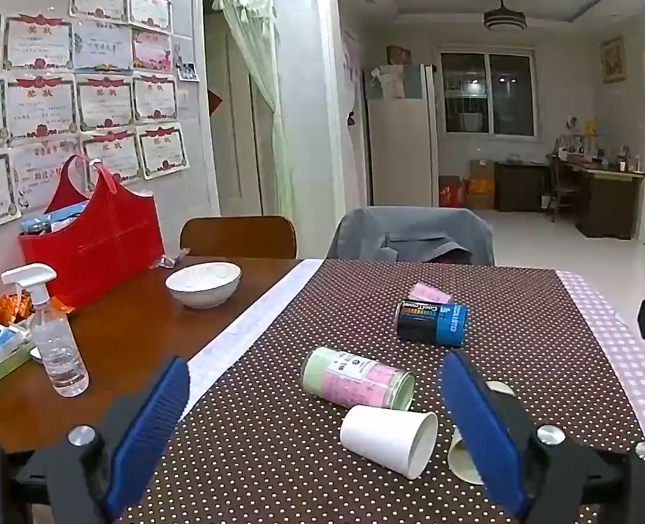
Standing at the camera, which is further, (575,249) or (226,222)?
(575,249)

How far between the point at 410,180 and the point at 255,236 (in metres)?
3.072

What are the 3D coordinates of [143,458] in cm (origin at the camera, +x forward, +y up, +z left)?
(7.6, -4.9, 4.4)

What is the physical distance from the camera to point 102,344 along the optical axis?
2.079 feet

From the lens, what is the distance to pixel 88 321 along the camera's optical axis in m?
0.728

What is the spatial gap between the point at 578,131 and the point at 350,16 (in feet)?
11.502

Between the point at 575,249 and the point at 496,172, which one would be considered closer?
the point at 575,249

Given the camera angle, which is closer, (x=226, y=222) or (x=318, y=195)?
(x=226, y=222)

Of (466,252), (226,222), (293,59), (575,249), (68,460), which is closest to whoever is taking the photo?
(68,460)

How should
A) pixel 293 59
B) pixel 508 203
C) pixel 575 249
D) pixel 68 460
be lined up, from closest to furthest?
1. pixel 68 460
2. pixel 293 59
3. pixel 575 249
4. pixel 508 203

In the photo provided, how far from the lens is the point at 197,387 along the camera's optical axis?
20.07 inches

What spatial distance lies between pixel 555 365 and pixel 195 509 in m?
0.524

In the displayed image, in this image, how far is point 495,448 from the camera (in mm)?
75

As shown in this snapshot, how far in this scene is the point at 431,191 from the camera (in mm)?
3908

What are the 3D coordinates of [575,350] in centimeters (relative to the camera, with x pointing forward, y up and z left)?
(50.5, -14.5, -41.7)

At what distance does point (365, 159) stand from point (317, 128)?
1.421m

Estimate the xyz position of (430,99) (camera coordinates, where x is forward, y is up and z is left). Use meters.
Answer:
(3.593, 1.702, -1.143)

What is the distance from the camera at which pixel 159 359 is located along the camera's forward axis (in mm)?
587

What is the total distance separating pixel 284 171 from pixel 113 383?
2.164m

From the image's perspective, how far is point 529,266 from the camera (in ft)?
8.892

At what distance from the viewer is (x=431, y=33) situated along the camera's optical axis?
4.325m

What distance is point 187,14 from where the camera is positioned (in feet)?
4.530

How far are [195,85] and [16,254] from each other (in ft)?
3.699
